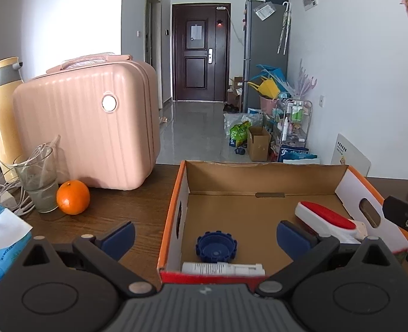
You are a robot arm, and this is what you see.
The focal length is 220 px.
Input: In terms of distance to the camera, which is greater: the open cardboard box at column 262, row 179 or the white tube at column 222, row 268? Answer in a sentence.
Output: Comparing the open cardboard box at column 262, row 179 with the white tube at column 222, row 268, the object at greater depth is the open cardboard box.
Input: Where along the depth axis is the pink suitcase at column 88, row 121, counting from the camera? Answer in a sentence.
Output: The pink suitcase at column 88, row 121 has a depth from the camera of 329 millimeters.
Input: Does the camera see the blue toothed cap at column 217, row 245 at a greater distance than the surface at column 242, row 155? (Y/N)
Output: N.
